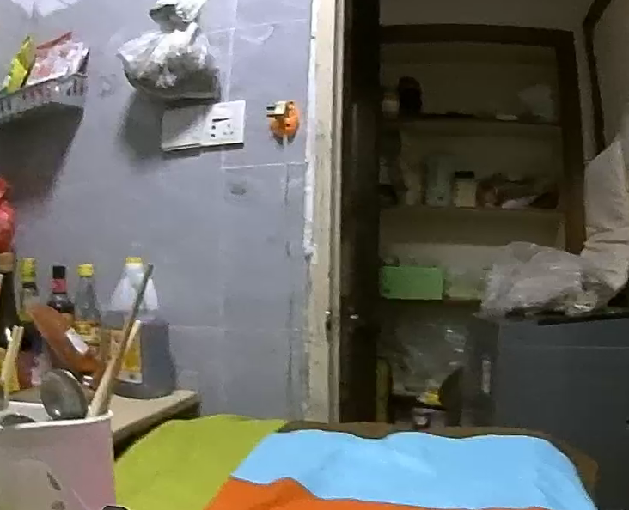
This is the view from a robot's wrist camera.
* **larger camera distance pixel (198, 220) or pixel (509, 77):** Pixel (509, 77)
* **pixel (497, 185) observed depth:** 2.124 m
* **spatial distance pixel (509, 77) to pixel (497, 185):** 0.510 m
